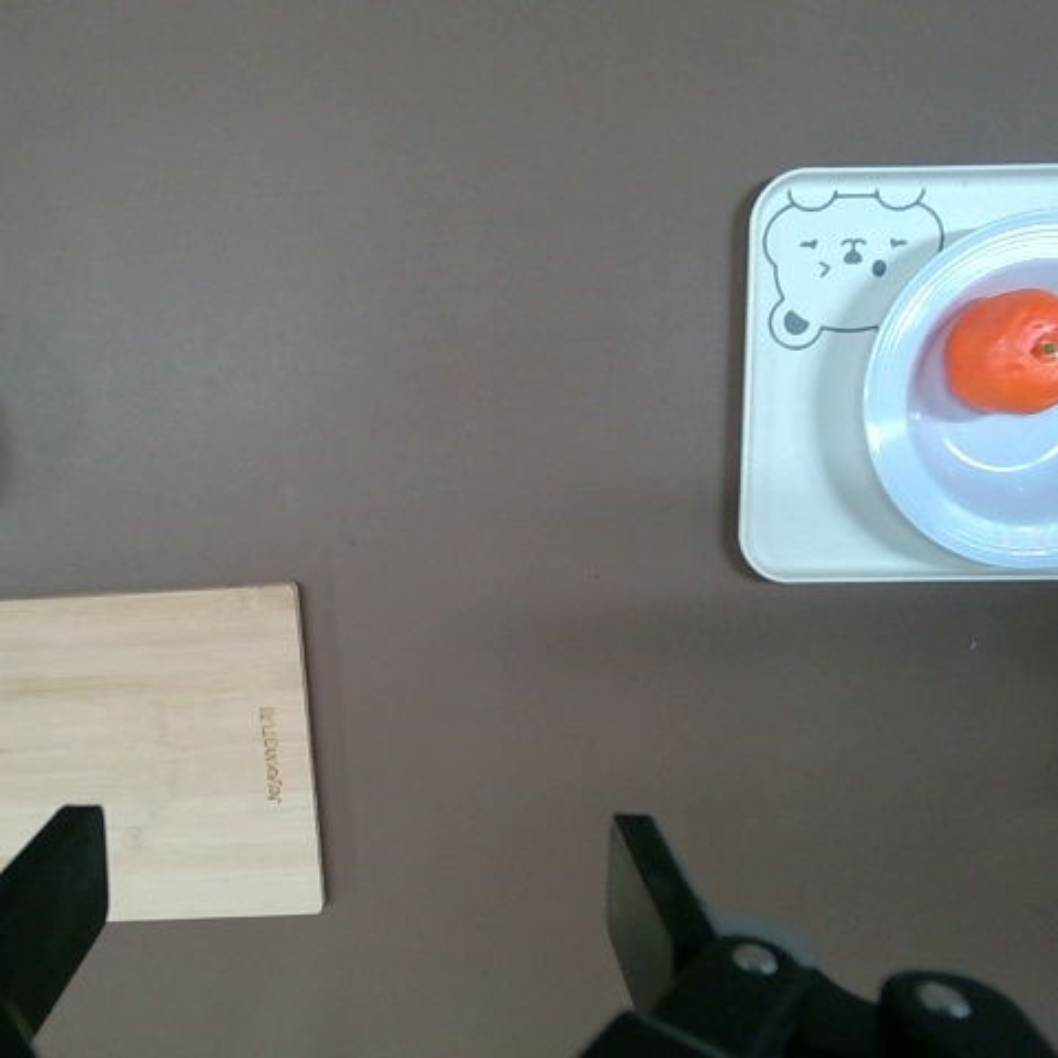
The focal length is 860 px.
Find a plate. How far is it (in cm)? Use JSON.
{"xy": [1006, 490], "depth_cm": 56.3}
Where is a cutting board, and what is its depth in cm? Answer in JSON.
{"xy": [153, 706], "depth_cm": 58.9}
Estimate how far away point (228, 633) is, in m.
0.581
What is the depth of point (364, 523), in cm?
58.2
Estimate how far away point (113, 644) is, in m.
0.584
